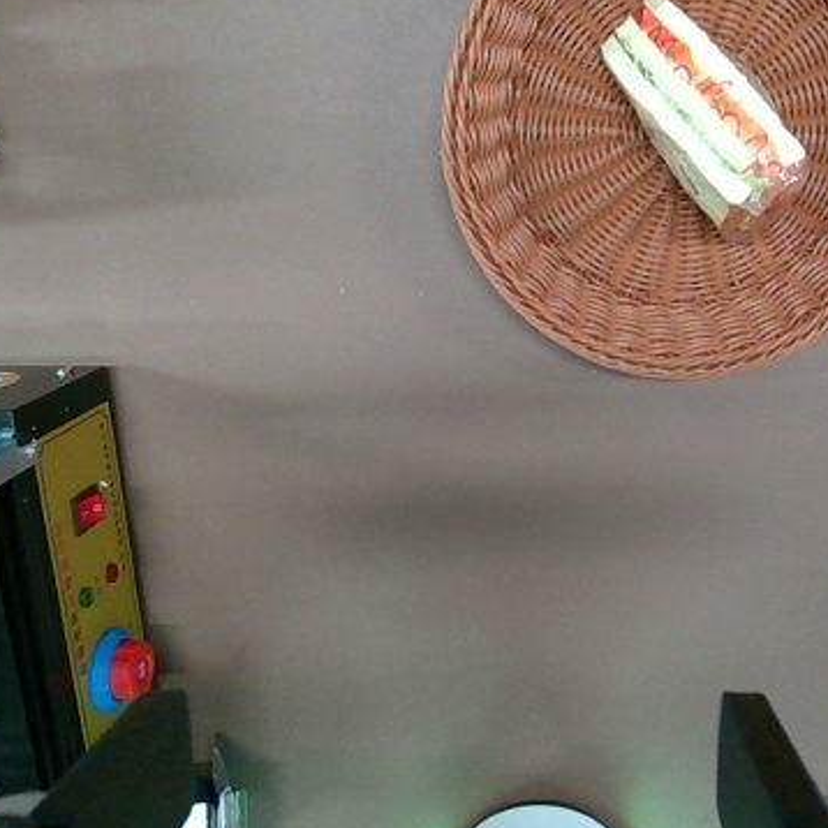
**How far does the sandwich seen at x=701, y=114 sit to either side of the jaws? Answer in centimetres.**
right 11

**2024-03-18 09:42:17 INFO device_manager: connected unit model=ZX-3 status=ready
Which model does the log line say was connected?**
ZX-3

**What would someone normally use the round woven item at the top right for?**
It is normally used for holding or serving food and other small items.

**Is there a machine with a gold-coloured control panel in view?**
Yes, a black machine with a gold-coloured panel is on the left side.

**From the jaws, how far left or right is the basket seen at x=546, y=246? Answer in centimetres.**
right 3

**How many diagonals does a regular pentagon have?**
A regular pentagon has five diagonals.

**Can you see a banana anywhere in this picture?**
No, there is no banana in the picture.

